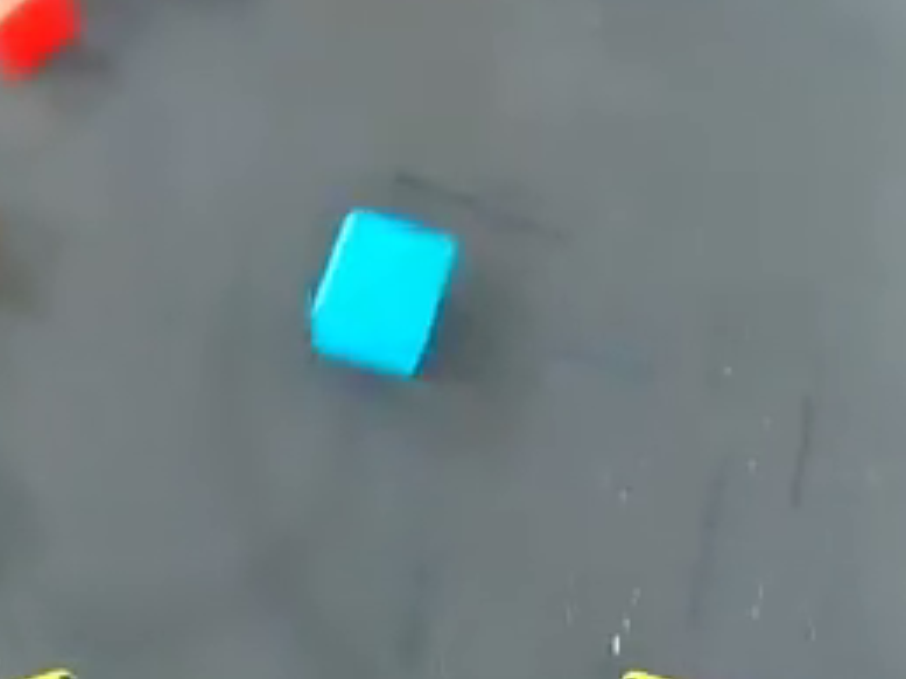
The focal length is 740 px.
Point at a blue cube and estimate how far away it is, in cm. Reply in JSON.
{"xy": [383, 295], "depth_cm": 18.5}
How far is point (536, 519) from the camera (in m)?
0.206
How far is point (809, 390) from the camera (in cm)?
22.2
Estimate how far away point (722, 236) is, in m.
0.231
